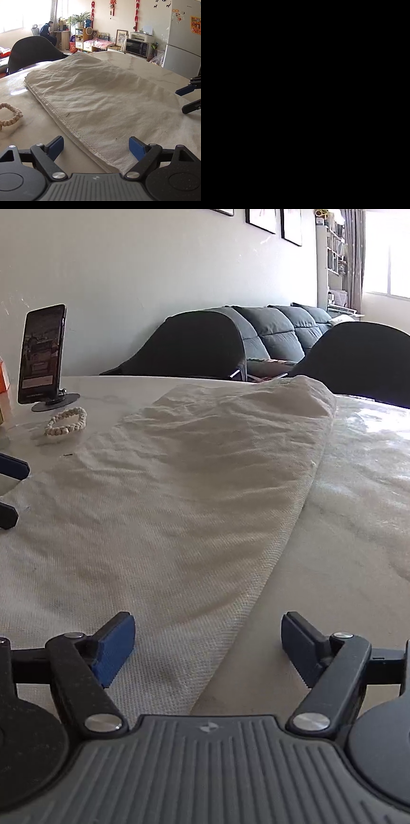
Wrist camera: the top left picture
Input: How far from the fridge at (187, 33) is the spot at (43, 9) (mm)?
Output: 4834 millimeters.
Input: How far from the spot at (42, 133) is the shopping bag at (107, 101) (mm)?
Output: 124 millimeters.
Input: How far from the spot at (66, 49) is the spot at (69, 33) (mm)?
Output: 582 millimeters.
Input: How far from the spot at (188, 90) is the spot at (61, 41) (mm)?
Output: 4582 millimeters.
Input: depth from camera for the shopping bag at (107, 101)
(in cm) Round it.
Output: 23 centimeters.
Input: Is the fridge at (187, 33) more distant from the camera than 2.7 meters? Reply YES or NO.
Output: NO.
